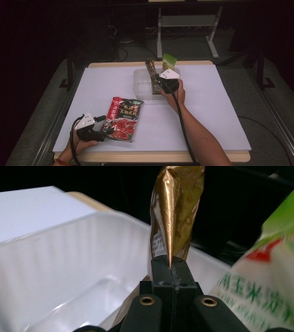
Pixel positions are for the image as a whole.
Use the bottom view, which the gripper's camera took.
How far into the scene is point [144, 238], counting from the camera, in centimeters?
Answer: ~20.7 centimeters
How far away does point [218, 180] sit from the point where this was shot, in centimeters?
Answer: ~136.3 centimeters
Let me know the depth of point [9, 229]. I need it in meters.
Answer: ~0.304 meters
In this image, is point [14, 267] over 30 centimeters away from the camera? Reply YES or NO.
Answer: NO
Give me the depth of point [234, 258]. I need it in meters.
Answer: ~1.616 meters
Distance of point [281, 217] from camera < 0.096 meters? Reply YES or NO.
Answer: NO
